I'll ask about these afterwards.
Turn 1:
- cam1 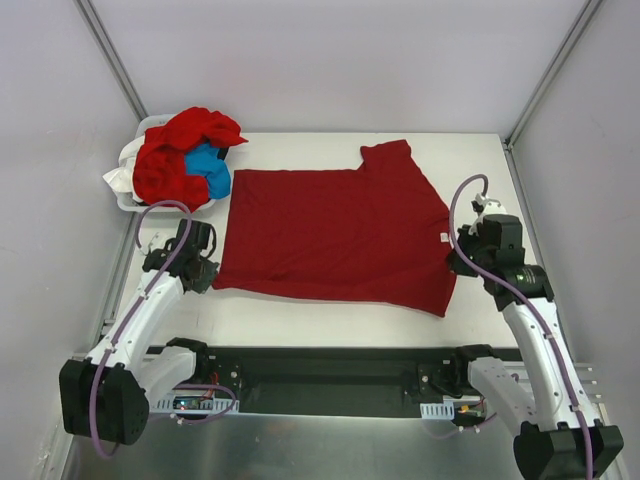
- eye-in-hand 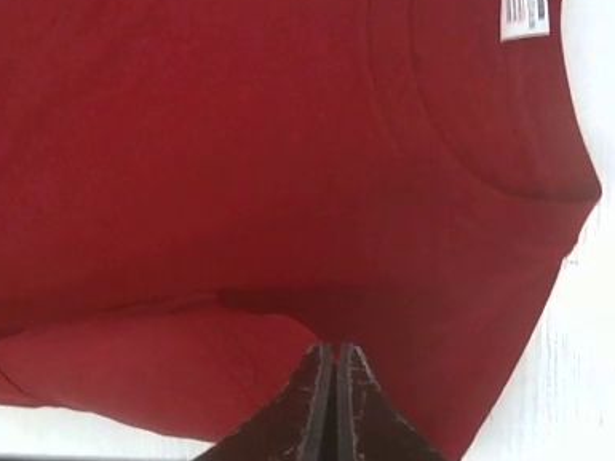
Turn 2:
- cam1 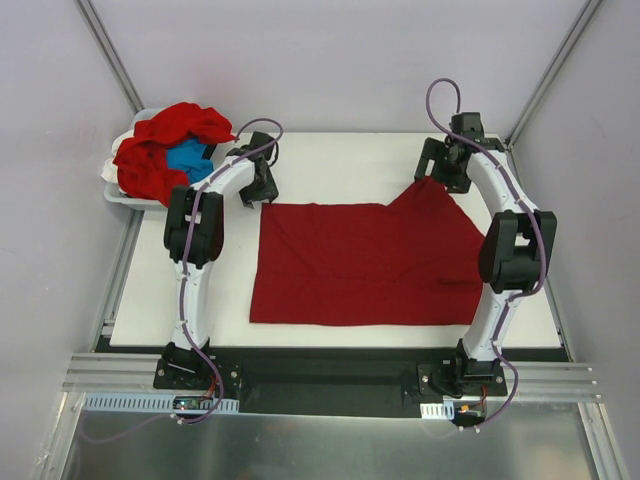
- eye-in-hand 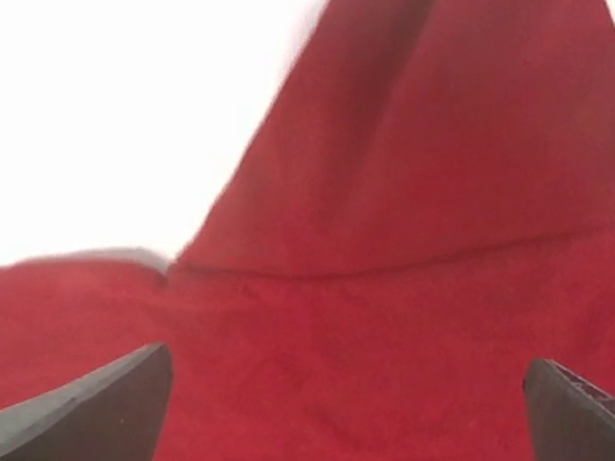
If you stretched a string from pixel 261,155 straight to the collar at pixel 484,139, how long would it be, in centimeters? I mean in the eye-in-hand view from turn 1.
10.8 centimeters
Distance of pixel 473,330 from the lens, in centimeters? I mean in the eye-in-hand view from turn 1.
28.6 centimeters
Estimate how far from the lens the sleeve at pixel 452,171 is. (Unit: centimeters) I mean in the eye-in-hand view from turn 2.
23.5 centimeters
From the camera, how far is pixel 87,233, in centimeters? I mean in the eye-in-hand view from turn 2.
28.5 centimeters
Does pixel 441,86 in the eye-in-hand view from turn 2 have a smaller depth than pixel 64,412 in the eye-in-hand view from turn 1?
yes
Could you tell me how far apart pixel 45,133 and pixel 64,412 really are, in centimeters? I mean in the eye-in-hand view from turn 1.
15.4 centimeters
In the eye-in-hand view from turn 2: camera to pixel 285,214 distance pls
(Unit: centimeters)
25.7 centimeters
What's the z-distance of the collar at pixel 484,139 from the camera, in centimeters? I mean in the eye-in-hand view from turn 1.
28.8 centimeters
